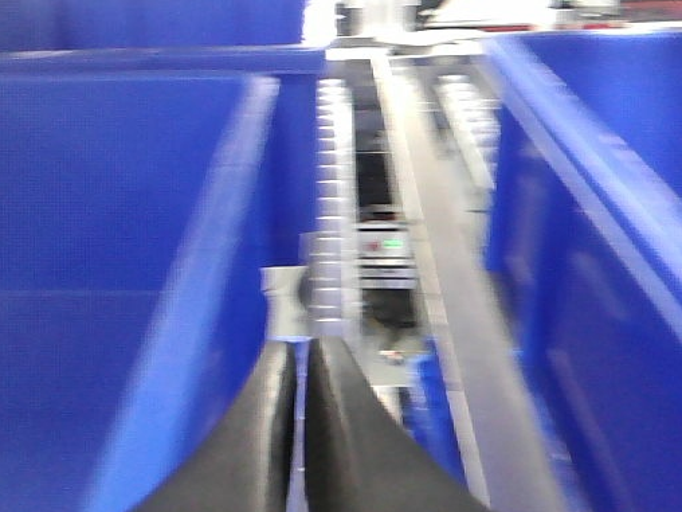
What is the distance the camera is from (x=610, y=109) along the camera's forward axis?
440 mm

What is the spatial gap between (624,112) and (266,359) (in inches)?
15.74

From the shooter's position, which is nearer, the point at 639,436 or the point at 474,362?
the point at 639,436

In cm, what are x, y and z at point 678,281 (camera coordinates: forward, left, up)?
(19.3, -9.4, -0.7)

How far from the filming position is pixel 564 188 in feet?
1.023

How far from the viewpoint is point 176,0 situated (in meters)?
0.805

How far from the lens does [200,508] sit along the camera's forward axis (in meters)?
0.070

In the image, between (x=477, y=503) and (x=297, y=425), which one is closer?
(x=477, y=503)

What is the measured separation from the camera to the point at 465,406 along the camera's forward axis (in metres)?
0.349

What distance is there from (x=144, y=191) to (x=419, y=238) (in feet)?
0.682

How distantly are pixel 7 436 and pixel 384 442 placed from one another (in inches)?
13.19

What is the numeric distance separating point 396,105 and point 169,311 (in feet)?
2.016

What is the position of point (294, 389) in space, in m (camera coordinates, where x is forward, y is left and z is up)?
(0.109, 0.008, -0.022)

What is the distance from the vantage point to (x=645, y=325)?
24.6cm

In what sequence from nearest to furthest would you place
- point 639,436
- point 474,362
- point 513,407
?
point 639,436 → point 513,407 → point 474,362

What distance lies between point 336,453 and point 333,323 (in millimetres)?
368

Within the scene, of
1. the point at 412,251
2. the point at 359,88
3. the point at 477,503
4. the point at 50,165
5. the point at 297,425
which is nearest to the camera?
the point at 477,503

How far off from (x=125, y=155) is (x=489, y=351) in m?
0.252

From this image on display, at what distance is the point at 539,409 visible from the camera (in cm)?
37.0

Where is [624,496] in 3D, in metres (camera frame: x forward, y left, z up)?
(0.273, -0.111, -0.094)

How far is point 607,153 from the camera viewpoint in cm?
26.2

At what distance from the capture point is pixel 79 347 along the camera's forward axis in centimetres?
41.5

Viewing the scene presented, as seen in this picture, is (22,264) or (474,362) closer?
(474,362)
